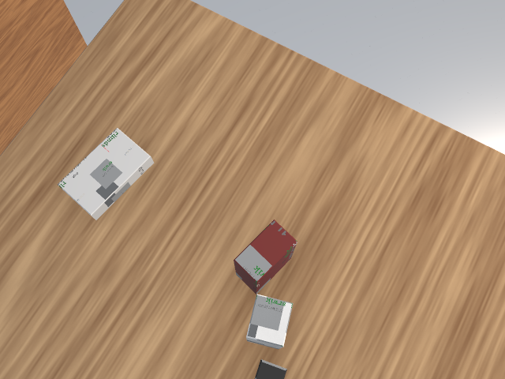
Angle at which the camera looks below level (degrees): 71
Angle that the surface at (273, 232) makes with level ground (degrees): 0
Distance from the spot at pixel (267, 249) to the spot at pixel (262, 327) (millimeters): 61
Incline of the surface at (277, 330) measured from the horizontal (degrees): 0
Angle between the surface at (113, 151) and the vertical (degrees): 90
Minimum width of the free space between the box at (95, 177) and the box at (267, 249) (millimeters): 136
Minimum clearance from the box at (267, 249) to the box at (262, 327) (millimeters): 9
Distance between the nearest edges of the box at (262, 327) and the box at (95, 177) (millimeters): 168
